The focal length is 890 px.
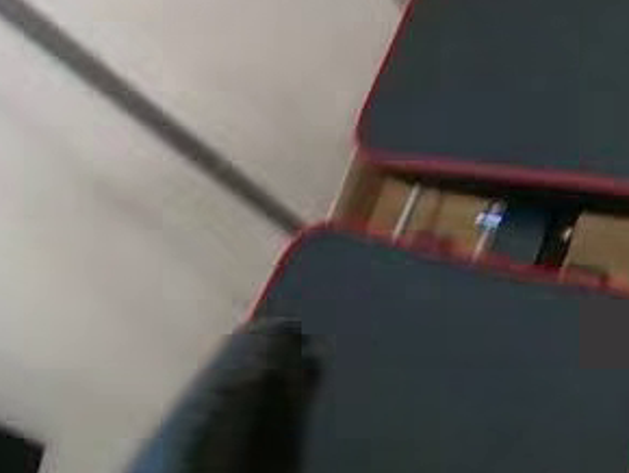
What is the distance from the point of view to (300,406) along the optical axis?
9.9 cm

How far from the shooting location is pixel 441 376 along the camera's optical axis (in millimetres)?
478

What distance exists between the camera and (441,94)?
586 mm

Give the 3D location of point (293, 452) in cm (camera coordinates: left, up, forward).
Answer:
(0.2, -2.2, 9.4)

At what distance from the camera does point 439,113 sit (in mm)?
579

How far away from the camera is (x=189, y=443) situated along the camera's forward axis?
0.265 ft

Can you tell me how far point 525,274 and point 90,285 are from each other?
0.448 metres

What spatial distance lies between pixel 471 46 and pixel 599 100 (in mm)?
116

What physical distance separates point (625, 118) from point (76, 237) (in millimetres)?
489

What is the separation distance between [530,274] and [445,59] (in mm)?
192

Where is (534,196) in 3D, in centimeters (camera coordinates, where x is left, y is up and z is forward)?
(-13.3, 2.5, 51.8)

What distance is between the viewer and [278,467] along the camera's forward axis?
0.287 feet

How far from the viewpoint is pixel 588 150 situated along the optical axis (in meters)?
0.497

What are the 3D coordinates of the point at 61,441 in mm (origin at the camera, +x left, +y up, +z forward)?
(209, -172, 793)

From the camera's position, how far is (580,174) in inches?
19.39

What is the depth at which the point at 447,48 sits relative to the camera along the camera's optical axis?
1.982 feet

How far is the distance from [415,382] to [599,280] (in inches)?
4.54
